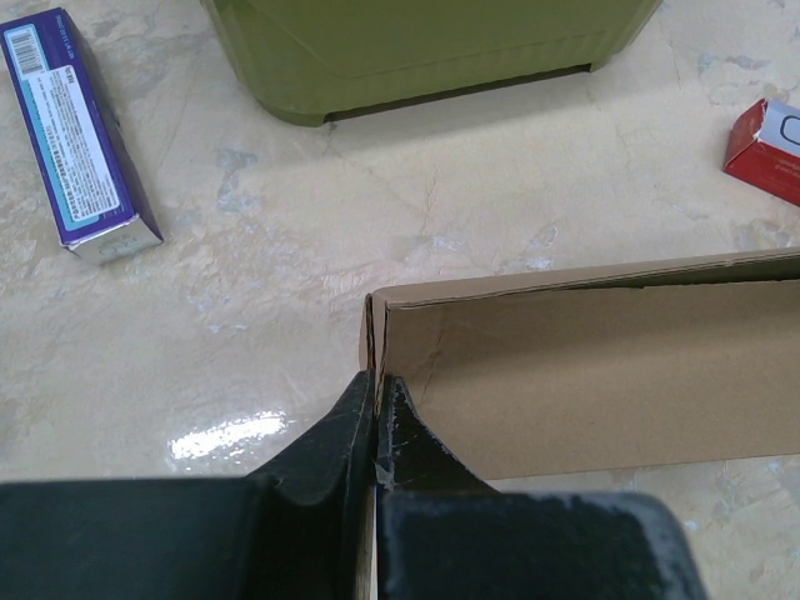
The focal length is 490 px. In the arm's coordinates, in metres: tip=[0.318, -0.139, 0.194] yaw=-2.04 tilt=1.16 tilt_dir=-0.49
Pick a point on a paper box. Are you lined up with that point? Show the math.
Paper box: pixel (654, 363)
Going straight down, the gripper lands at: (377, 428)
Offset right in the picture ~ 0.091 m
Offset up in the picture ~ 0.009 m
Picture right, in the arm's axes = (cos(yaw), sin(yaw)) = (cos(-2.04), sin(-2.04)) = (-0.452, -0.892)
Picture up, in the arm's axes = (-sin(yaw), cos(yaw)) = (0.892, -0.452)
Move = offset right * picture right + offset up * picture up = 0.091 * (-0.452, -0.892) + 0.009 * (0.892, -0.452) = (-0.033, -0.085) m
Goal = tip + move = (0.318, -0.139) + (-0.033, -0.085) = (0.285, -0.224) m
Distance to move = sqrt((-0.033)**2 + (-0.085)**2) = 0.091 m
Lined up (within 0.02 m)? 0.091 >= 0.02, so no
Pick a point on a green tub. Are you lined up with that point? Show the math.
Green tub: pixel (313, 59)
Going straight down, the gripper lands at: (377, 428)
Offset right in the picture ~ -0.045 m
Offset up in the picture ~ 0.219 m
Picture right, in the arm's axes = (cos(yaw), sin(yaw)) = (cos(-2.04), sin(-2.04)) = (-0.452, -0.892)
Picture up, in the arm's axes = (-sin(yaw), cos(yaw)) = (0.892, -0.452)
Move = offset right * picture right + offset up * picture up = -0.045 * (-0.452, -0.892) + 0.219 * (0.892, -0.452) = (0.216, -0.059) m
Goal = tip + move = (0.318, -0.139) + (0.216, -0.059) = (0.534, -0.198) m
Distance to move = sqrt(0.216**2 + (-0.059)**2) = 0.224 m
Lined up (within 0.02 m)? 0.224 >= 0.02, so no
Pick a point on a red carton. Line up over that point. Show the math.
Red carton: pixel (763, 156)
Going straight down, the gripper lands at: (377, 428)
Offset right in the picture ~ 0.295 m
Offset up in the picture ~ 0.202 m
Picture right, in the arm's axes = (cos(yaw), sin(yaw)) = (cos(-2.04), sin(-2.04)) = (-0.452, -0.892)
Picture up, in the arm's axes = (-sin(yaw), cos(yaw)) = (0.892, -0.452)
Move = offset right * picture right + offset up * picture up = 0.295 * (-0.452, -0.892) + 0.202 * (0.892, -0.452) = (0.047, -0.354) m
Goal = tip + move = (0.318, -0.139) + (0.047, -0.354) = (0.365, -0.493) m
Distance to move = sqrt(0.047**2 + (-0.354)**2) = 0.357 m
Already lined up (within 0.02 m)? 0.357 >= 0.02, so no
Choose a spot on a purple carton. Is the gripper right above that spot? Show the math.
Purple carton: pixel (101, 209)
Going straight down, the gripper lands at: (377, 428)
Offset right in the picture ~ -0.179 m
Offset up in the picture ~ 0.132 m
Picture right, in the arm's axes = (cos(yaw), sin(yaw)) = (cos(-2.04), sin(-2.04)) = (-0.452, -0.892)
Picture up, in the arm's axes = (-sin(yaw), cos(yaw)) = (0.892, -0.452)
Move = offset right * picture right + offset up * picture up = -0.179 * (-0.452, -0.892) + 0.132 * (0.892, -0.452) = (0.199, 0.100) m
Goal = tip + move = (0.318, -0.139) + (0.199, 0.100) = (0.517, -0.039) m
Distance to move = sqrt(0.199**2 + 0.100**2) = 0.223 m
Lined up (within 0.02 m)? 0.223 >= 0.02, so no
